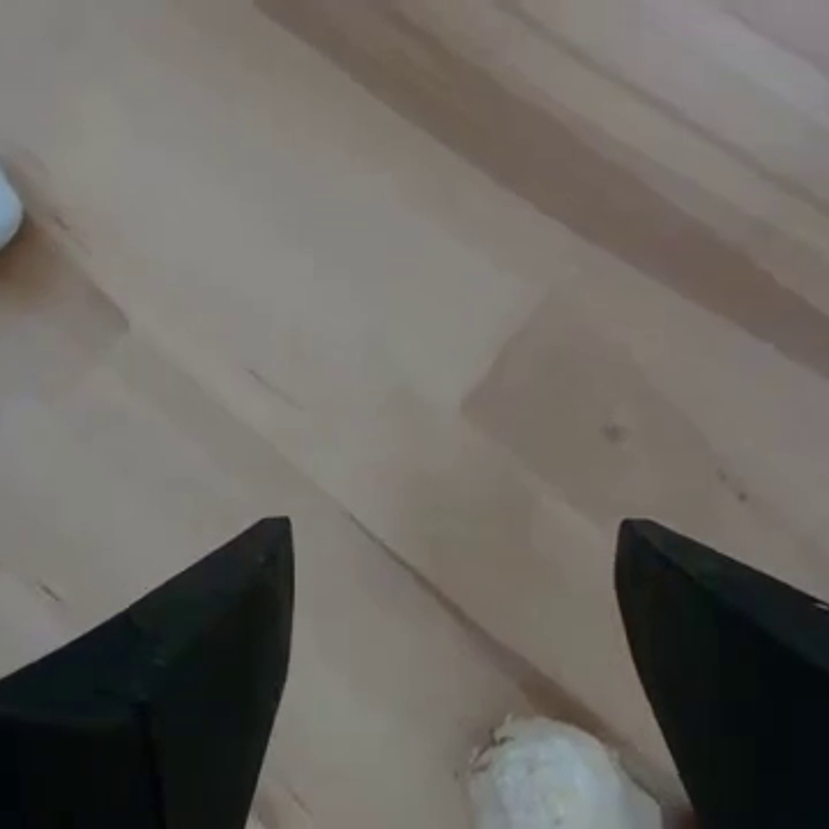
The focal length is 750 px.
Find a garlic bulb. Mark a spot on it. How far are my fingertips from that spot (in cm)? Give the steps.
Where the fingertips would meet: pixel (466, 548), depth ≈ 10.9 cm
Garlic bulb: pixel (549, 779), depth ≈ 19.3 cm
Forward = object depth - fingertip depth = 19.3 - 10.9 = 8.4 cm
Right of the fingertips ≈ 3.0 cm
Down from the fingertips ≈ 7.4 cm
Total distance = sqrt(forward^2 + right^2 + down^2) = sqrt(8.4^2 + 3.0^2 + 7.4^2) = 11.6 cm
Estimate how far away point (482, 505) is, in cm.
23.2
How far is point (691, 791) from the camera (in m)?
0.085
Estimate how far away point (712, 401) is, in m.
0.225
